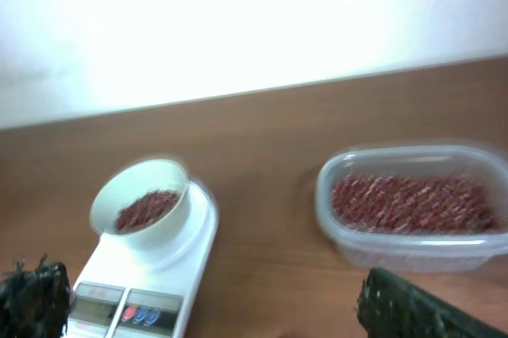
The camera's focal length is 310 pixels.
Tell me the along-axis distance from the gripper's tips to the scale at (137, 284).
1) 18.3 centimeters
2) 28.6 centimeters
1
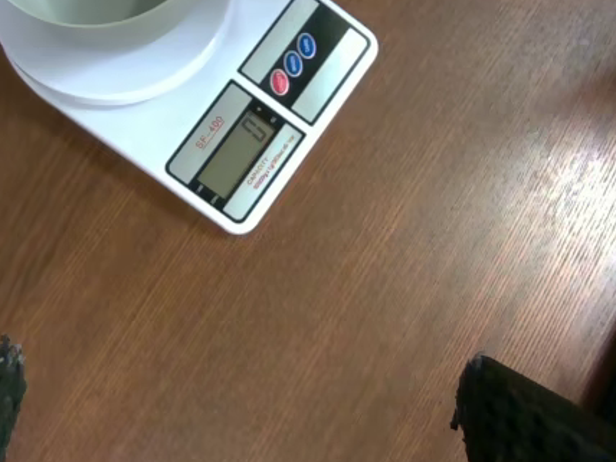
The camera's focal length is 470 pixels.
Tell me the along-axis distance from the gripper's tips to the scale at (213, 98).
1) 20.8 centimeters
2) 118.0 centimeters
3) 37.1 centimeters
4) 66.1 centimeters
1
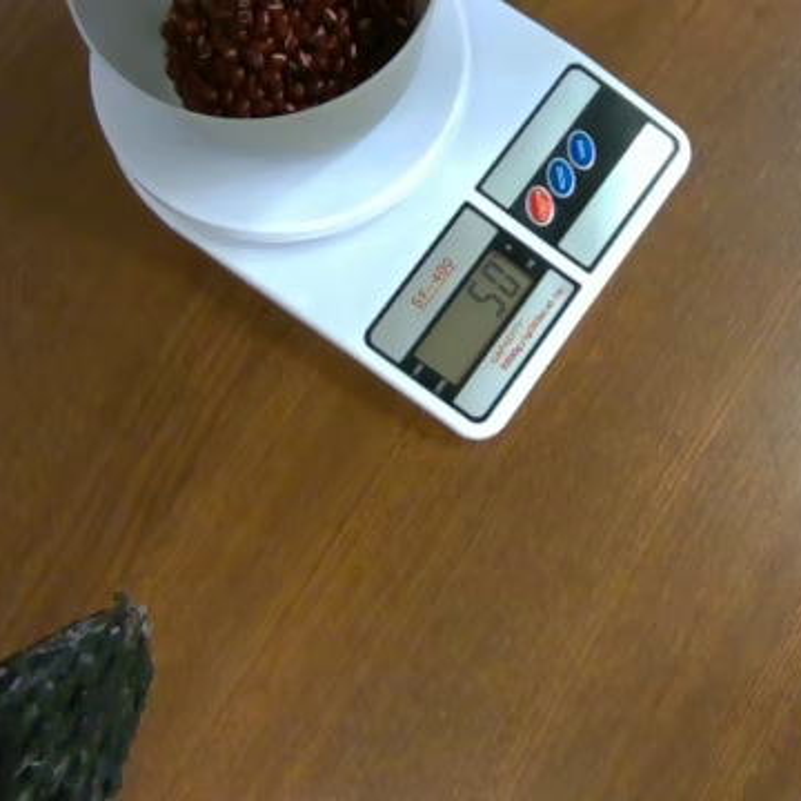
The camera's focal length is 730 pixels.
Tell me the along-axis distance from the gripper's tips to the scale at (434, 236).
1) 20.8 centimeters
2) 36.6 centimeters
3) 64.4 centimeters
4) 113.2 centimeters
1
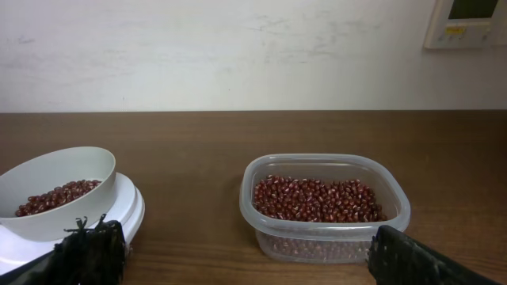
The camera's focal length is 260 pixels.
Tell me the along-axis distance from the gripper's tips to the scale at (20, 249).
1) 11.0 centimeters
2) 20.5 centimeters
1
